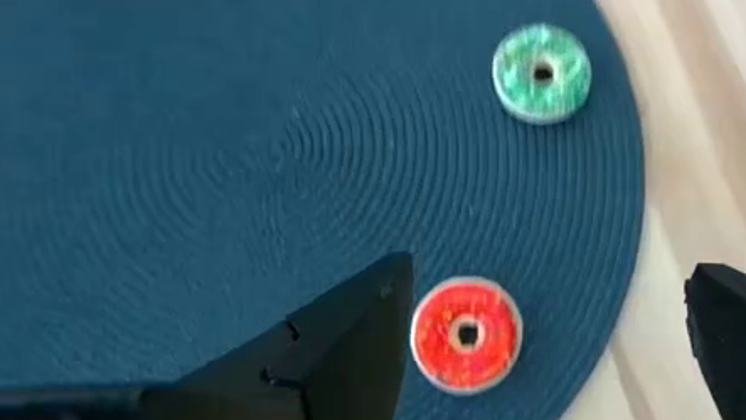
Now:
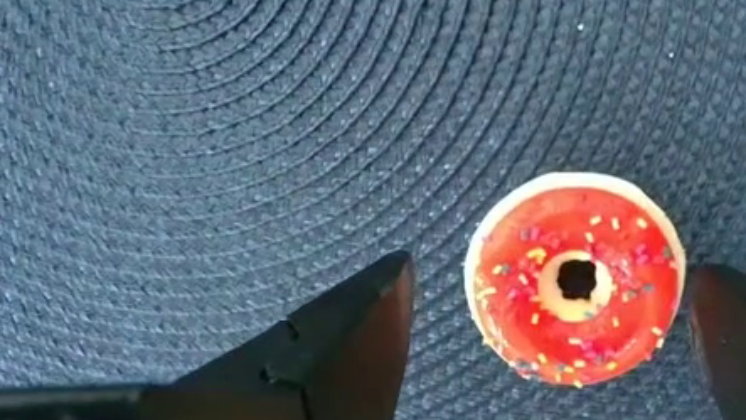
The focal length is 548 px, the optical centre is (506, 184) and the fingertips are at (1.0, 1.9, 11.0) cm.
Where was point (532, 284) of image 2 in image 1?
[445, 332]
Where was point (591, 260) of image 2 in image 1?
[475, 322]
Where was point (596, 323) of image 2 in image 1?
[477, 354]
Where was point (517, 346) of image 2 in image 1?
[436, 366]
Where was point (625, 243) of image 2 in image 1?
[493, 314]
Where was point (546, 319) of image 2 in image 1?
[451, 351]
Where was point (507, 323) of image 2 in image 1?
[431, 352]
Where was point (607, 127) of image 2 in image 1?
[484, 260]
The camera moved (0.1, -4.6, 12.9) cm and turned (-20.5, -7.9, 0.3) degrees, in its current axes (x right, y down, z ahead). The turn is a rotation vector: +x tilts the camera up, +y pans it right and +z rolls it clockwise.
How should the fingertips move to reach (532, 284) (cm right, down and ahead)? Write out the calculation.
Same point in image 1: (445, 332)
Lens distortion: small
With the camera's turn undone = (445, 332) rotated by (20.5, 7.9, -0.3) degrees = (523, 132)
Parallax in y = 132 - 284 = -152 px
Pixels from centre = 132 - 184 = -52 px
Depth = (focal length * move down - pixels from centre * move ahead) / parallax = (548 * (-4.6) - (-52) * 12.9) / (-152) = (-2520.8 - (-670.8)) / (-152) = -1850 / (-152) = 12.2 cm
Right of the camera = (x - centre x) * depth / focal length = (532 - 506) * 12.2 / 548 = 0.6 cm
Down from the camera = (y - centre y) * depth / focal length = (284 - 184) * 12.2 / 548 = 2.2 cm
Offset = (right, down, depth) - fingertips = (0.6, 2.2, 12.2) - (1.0, 1.9, 11.0) = (-0.4, 0.3, 1.2) cm
Is that point where the fingertips would close? maybe
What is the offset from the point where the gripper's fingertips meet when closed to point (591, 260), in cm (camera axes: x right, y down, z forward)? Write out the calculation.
Same point in image 1: (475, 322)
Lens distortion: small
With the camera's turn undone = (475, 322) rotated by (20.5, 7.9, -0.3) degrees = (552, 123)
Parallax in y = 123 - 260 = -137 px
Pixels from centre = 123 - 184 = -61 px
Depth = (focal length * move down - pixels from centre * move ahead) / parallax = (548 * (-4.6) - (-61) * 12.9) / (-137) = (-2520.8 - (-786.9)) / (-137) = -1733.9 / (-137) = 12.7 cm
Right of the camera = (x - centre x) * depth / focal length = (591 - 506) * 12.7 / 548 = 2.0 cm
Down from the camera = (y - centre y) * depth / focal length = (260 - 184) * 12.7 / 548 = 1.8 cm
Offset = (right, down, depth) - fingertips = (2.0, 1.8, 12.7) - (1.0, 1.9, 11.0) = (1.0, -0.1, 1.7) cm
Is that point where the fingertips would close? no
